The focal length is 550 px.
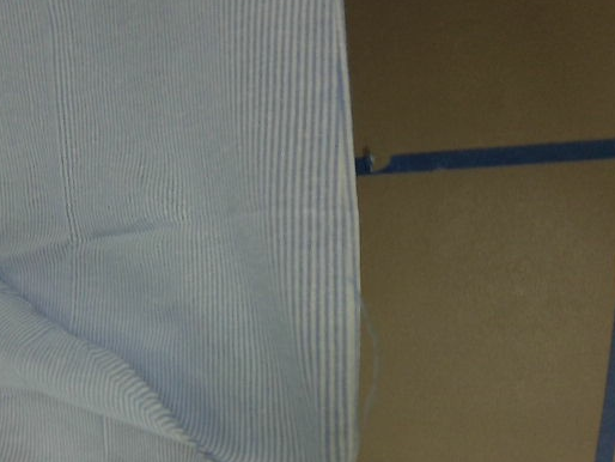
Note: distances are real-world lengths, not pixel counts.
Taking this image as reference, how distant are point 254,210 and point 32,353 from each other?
11.7 cm

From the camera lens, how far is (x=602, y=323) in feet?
1.009

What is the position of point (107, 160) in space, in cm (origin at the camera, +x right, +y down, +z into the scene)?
(-9.0, -3.1, 24.4)

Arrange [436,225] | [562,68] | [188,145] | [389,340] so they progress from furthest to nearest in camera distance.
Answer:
[389,340] > [436,225] > [562,68] > [188,145]

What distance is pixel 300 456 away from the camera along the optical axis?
0.161m

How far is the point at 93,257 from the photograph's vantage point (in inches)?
9.51

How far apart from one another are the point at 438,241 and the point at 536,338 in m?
0.080

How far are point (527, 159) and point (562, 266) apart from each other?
0.062m

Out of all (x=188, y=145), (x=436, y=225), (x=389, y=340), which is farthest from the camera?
(x=389, y=340)

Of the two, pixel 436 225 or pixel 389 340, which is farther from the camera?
pixel 389 340

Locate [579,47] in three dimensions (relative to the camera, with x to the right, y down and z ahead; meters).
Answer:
(0.123, -0.083, 0.257)

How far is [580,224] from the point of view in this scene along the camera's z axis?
289mm

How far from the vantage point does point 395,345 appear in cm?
32.7

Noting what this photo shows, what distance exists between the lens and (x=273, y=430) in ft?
0.571

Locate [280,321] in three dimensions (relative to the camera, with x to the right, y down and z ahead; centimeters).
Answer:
(-0.8, 2.8, 16.9)

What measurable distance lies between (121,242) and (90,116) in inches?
2.32

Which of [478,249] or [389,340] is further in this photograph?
[389,340]

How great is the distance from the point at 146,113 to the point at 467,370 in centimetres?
22.8

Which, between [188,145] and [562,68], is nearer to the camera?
[188,145]

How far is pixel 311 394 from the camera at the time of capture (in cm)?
15.7

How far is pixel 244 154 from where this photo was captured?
0.196 meters

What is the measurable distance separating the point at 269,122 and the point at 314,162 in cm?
2.4

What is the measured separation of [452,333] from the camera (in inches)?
12.59
